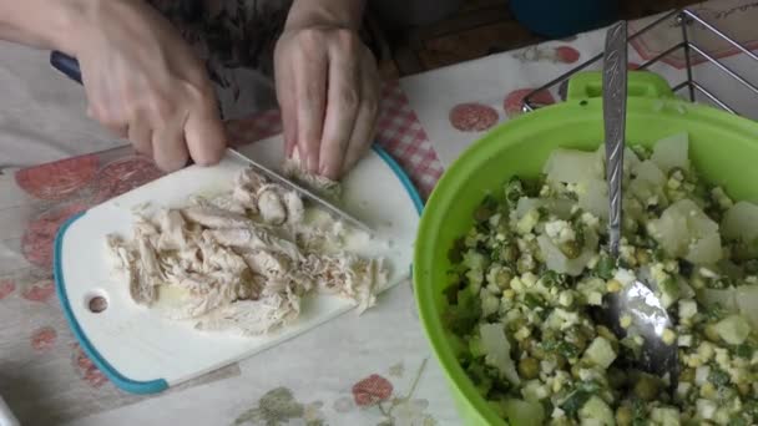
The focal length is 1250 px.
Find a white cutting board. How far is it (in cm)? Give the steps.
Pixel: (177, 341)
Opposite edges: (70, 321), (419, 197)
Size in the image = sqrt((419 - 70)**2 + (321 - 197)**2) = 370 px
Physical size ~ 21.8 cm
Distance from the camera = focal length * physical size / size in the image = 1250 * 21.8 / 370 = 73.6 cm
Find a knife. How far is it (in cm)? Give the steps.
Pixel: (334, 211)
Opposite edges: (50, 56), (372, 231)
Size in the image = sqrt((372 - 50)**2 + (231 - 56)**2) = 366 px
Physical size ~ 22.5 cm
Distance from the camera = focal length * physical size / size in the image = 1250 * 22.5 / 366 = 76.8 cm
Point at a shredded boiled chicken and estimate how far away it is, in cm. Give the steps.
Pixel: (242, 259)
Opposite edges: (110, 252), (384, 267)
Size in the image = sqrt((384 - 110)**2 + (267 - 252)**2) = 274 px
Physical size ~ 16.0 cm
Distance from the camera = focal length * physical size / size in the image = 1250 * 16.0 / 274 = 73.0 cm
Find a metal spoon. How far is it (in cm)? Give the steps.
Pixel: (637, 290)
Opposite edges: (610, 29), (650, 373)
Size in the image = sqrt((650 - 610)**2 + (373 - 29)**2) = 346 px
Physical size ~ 18.2 cm
Distance from the camera = focal length * physical size / size in the image = 1250 * 18.2 / 346 = 65.8 cm
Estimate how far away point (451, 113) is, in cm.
82.5
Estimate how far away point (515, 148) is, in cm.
71.4
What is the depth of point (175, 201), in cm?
77.0
